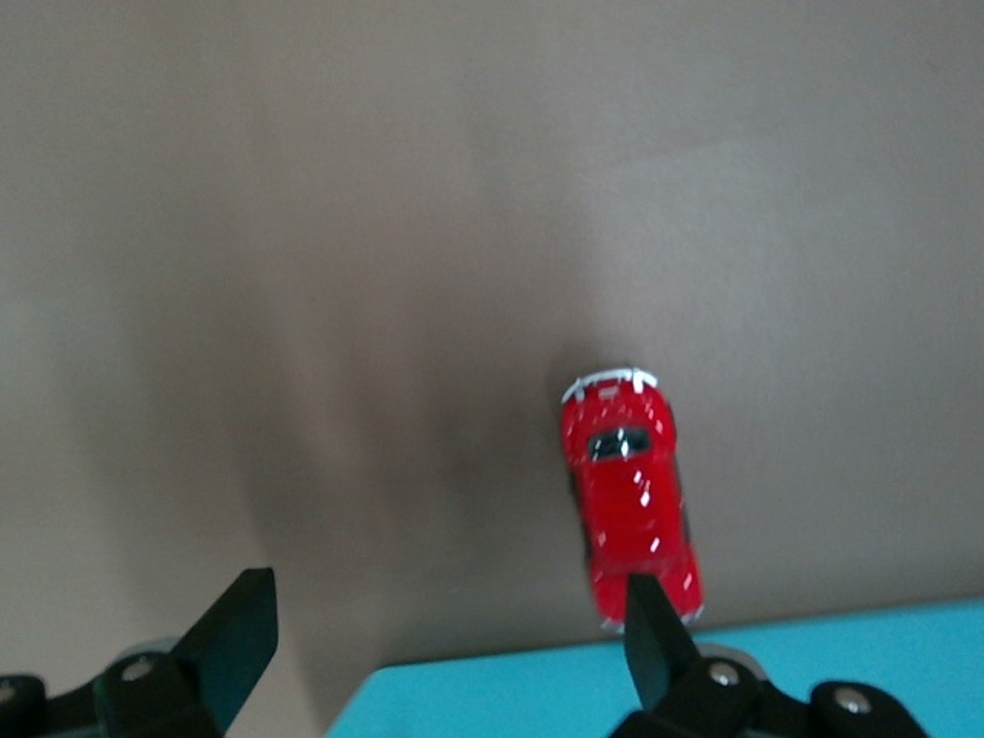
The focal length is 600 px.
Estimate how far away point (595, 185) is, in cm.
24.5
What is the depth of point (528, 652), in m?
0.281
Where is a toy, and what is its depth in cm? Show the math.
Location: (617, 418)
Endpoints: (579, 507), (680, 490)
Apparent span = sqrt((680 - 579)**2 + (507 - 490)**2) = 102 px
Actual span ~ 4.2 cm
Depth = focal length * actual span / apparent span = 600 * 4.2 / 102 = 24.7 cm
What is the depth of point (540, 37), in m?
0.238
